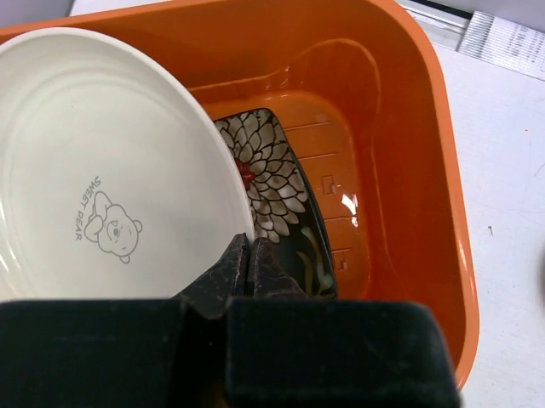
Q1. Next, the distance between the spot at x=62, y=218 and the spot at x=371, y=21. Measure in cm. A rough figure will do. Don't use digits.
A1. twenty-one centimetres

Q2. When you look at this photo, can you tell me which of the two, the spot at x=492, y=44 or the spot at x=438, y=139, is positioned farther away from the camera that took it?
A2. the spot at x=492, y=44

Q3. Give the pixel coordinates of the orange bin.
A3. x=409, y=170

Q4. Find the cream plate and give the pixel.
A4. x=94, y=153

Q5. Any idea how far the black square plate near x=281, y=200 is from the spot at x=505, y=213? Measure in cm. A rough figure will do. Don't use digits.
A5. twenty-five centimetres

